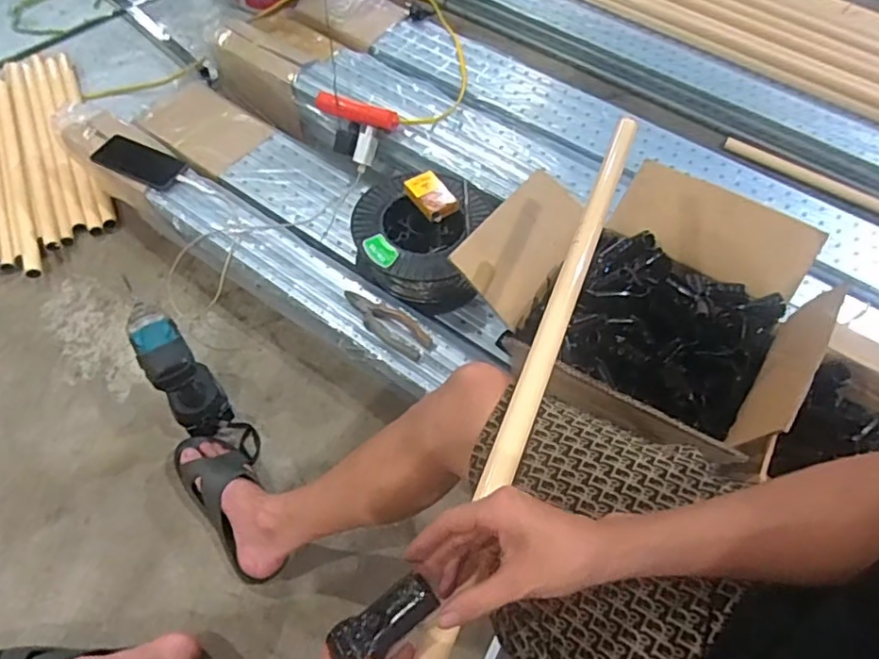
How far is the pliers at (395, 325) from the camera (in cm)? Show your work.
Edge pixels: (344, 291), (431, 352)
True span across the line of sight: about 16.5 cm
Span in pixels = sqrt((431 - 344)^2 + (352 - 291)^2) = 106 px
Focal length: about 610 px
Depth = focal length * true span / span in pixels = 610 * 16.5 / 106 = 95.0 cm
